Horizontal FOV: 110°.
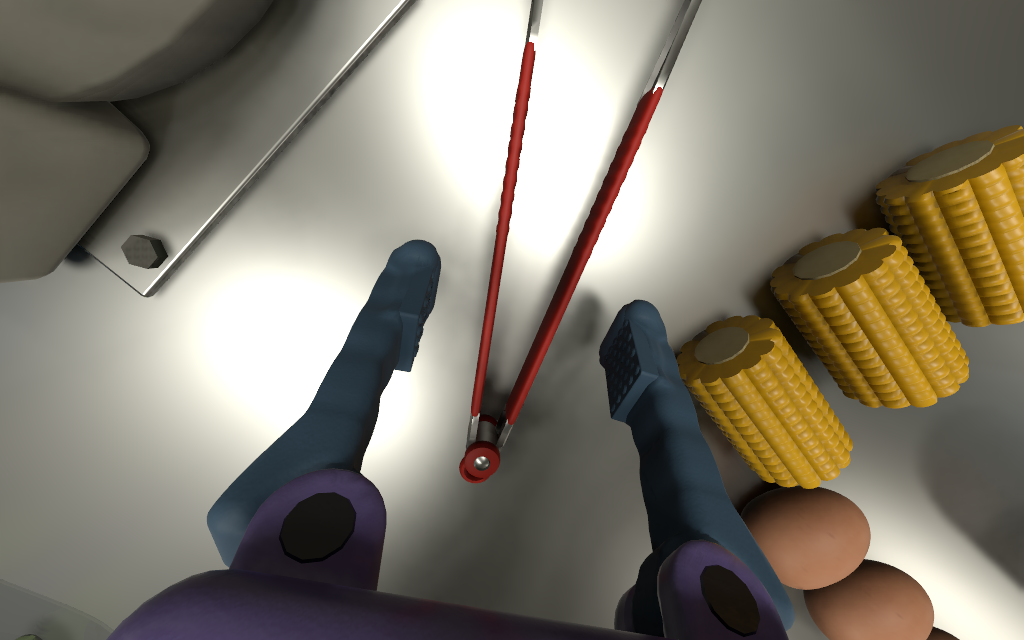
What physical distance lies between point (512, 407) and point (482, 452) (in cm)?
2.3

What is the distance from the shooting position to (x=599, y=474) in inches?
7.70

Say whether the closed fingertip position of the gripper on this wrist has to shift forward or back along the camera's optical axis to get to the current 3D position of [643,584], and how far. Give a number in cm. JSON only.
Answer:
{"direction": "back", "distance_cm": 6.8}

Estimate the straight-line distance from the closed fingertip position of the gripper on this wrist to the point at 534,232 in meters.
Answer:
0.044

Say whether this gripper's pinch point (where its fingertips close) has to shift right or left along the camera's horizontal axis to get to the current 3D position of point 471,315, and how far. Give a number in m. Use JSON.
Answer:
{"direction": "left", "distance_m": 0.024}

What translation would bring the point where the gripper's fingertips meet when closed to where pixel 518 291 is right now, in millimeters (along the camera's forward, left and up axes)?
(33, 2, 8)

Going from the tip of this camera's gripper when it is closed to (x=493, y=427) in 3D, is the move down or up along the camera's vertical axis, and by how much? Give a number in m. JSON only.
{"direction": "down", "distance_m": 0.058}

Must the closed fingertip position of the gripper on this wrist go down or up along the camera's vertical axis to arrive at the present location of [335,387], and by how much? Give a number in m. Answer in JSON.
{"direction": "down", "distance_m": 0.019}

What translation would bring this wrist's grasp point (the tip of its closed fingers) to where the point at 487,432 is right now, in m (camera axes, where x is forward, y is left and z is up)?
(0.033, 0.017, -0.058)

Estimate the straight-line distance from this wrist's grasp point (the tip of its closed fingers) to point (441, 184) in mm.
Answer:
67

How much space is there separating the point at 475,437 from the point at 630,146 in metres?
0.134

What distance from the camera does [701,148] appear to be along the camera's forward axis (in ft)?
0.515

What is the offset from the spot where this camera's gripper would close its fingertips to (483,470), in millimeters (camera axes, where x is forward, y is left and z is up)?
(21, 18, -71)

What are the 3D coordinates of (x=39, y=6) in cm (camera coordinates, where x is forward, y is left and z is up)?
(8.4, 11.0, 7.3)

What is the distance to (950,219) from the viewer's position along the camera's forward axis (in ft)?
0.453

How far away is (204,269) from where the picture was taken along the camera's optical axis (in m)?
0.159

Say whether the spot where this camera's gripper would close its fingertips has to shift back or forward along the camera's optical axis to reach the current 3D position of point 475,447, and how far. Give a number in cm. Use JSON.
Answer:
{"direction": "forward", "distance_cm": 2.0}

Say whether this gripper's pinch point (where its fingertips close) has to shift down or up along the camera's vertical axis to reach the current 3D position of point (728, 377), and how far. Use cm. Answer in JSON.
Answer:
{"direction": "down", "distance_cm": 2.8}

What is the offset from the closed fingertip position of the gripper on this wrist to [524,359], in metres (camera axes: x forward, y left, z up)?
(0.042, -0.001, -0.025)
